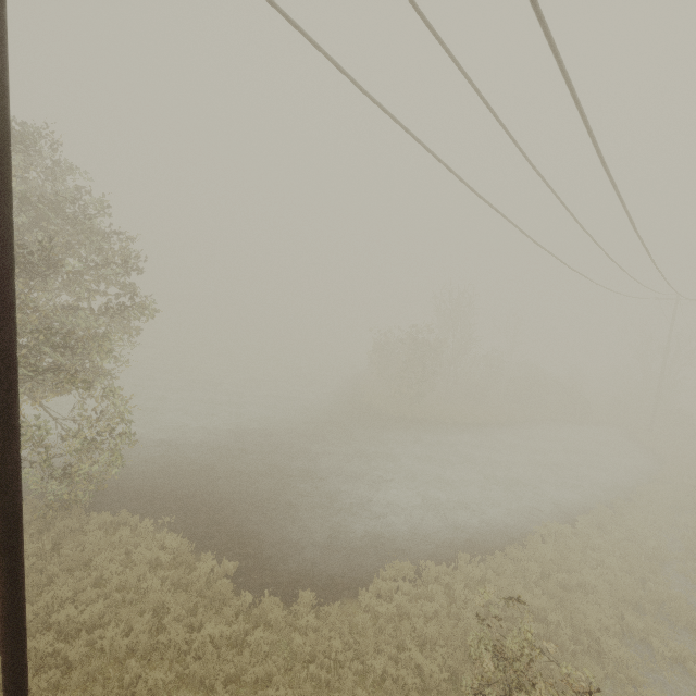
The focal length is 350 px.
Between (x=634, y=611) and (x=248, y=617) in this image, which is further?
(x=634, y=611)

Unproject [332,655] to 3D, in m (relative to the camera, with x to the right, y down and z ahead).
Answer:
(-0.35, 6.83, 7.74)

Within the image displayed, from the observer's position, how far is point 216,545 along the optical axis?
10977mm

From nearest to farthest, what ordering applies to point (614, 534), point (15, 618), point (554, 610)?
point (15, 618) < point (554, 610) < point (614, 534)

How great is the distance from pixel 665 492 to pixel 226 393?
27597 mm

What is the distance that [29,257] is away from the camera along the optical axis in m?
7.06

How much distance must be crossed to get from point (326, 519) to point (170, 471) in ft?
22.9

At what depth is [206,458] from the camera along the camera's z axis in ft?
53.1

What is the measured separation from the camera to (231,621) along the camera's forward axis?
8.58 metres

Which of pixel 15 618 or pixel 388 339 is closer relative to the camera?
pixel 15 618

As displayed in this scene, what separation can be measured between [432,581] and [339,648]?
152 inches

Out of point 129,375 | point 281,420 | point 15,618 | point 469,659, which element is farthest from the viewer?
point 129,375

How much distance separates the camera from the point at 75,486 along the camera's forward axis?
10.2 m

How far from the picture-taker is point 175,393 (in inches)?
969

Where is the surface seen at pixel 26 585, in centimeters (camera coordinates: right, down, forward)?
(-755, 559, 818)

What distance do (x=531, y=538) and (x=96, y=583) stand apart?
13.8 m

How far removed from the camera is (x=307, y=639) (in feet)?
25.7

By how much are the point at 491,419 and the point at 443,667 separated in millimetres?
23085

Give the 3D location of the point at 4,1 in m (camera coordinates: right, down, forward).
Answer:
(-2.31, -2.33, 2.35)

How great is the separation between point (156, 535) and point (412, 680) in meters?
7.88

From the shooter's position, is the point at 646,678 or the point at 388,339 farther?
the point at 388,339

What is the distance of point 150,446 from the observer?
54.3 feet
